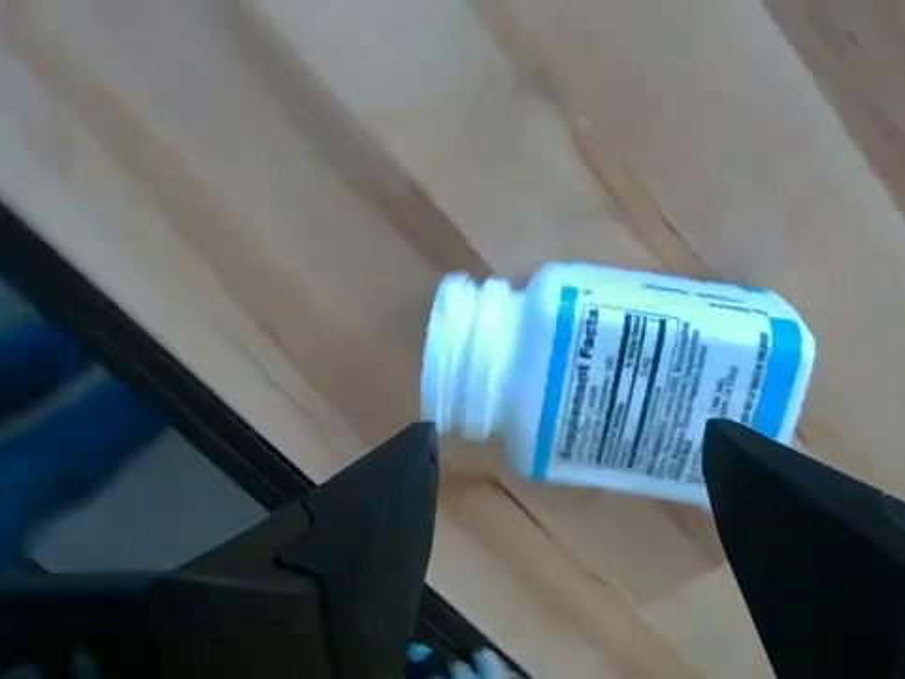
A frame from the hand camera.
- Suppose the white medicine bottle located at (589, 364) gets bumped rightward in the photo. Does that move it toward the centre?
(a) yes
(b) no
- (b)
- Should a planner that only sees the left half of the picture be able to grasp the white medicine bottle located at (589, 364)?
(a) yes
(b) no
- (b)
